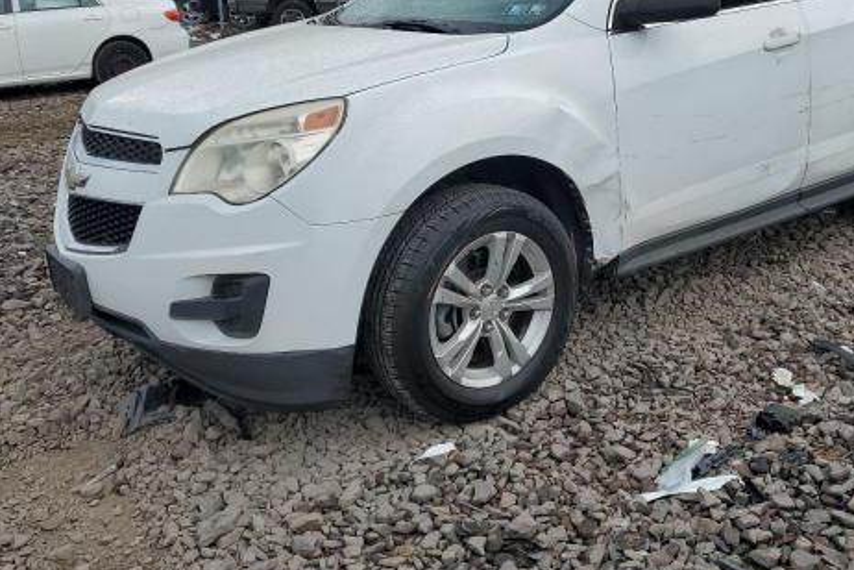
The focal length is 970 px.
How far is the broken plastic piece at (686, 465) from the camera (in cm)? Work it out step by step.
Opposite edges: (639, 495), (715, 453)
Real size ≈ 26.5 cm
Apparent size = √((715 - 639)² + (495 - 453)²) = 87 px
Distance = focal length · real size / apparent size = 970 · 26.5 / 87 = 295.5 cm
